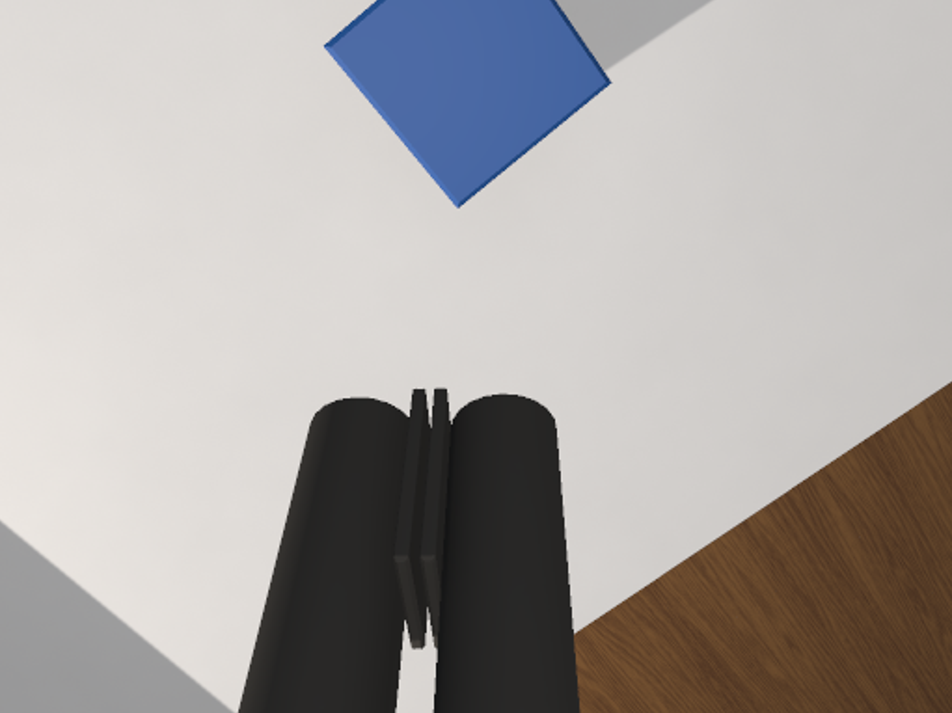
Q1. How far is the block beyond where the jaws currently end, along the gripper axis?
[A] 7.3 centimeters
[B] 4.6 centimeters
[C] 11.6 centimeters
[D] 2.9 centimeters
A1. C

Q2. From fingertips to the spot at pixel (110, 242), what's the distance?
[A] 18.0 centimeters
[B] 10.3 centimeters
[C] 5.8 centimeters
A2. A

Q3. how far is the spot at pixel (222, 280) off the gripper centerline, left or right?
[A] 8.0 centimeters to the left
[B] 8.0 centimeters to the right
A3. A

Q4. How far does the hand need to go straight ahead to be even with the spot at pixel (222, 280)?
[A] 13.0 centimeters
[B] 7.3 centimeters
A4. A

